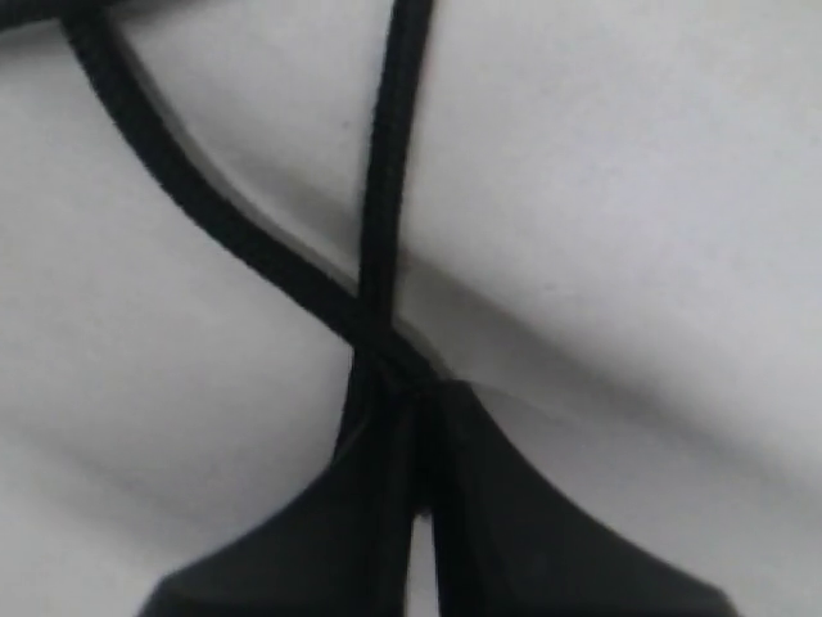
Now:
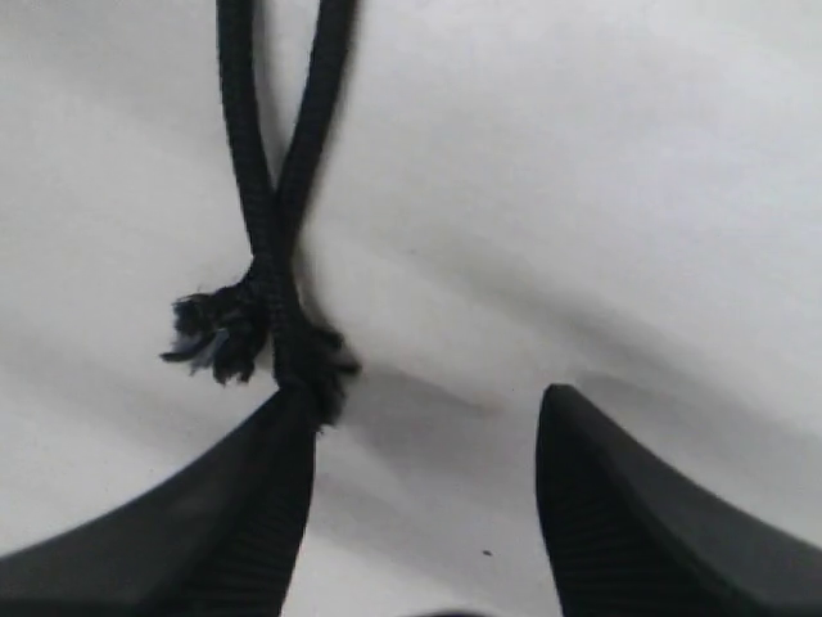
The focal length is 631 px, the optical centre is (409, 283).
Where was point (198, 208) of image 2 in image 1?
[130, 409]
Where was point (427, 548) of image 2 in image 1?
out of view
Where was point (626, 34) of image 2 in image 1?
[650, 322]
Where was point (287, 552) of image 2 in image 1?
on the gripper
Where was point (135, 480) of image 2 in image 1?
out of view
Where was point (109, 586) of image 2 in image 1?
on the gripper
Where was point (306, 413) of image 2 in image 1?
on the gripper
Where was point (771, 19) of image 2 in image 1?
[802, 338]
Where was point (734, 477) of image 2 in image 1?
out of view
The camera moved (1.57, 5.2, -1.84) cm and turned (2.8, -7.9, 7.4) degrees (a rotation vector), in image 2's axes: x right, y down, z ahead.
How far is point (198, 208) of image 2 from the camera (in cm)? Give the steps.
Same point in image 1: (130, 409)
Lens distortion: small
With the camera's turn undone = (130, 409) rotated by (-2.8, 7.9, -7.4) degrees = (245, 463)
Disparity in y = 463 − 208 = 255 px
Pixels from centre = 463 − 283 = 180 px
Depth = (focal length × move down − pixels from centre × move ahead) / disparity = (631 × 5.2 − 180 × (-1.84)) / 255 = (3281.2 − (-331.2)) / 255 = 3612.4 / 255 = 14.2 cm
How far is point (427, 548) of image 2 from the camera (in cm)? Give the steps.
Same point in image 1: out of view, so can't triangulate
Depth by eye ≈ 15.9 cm
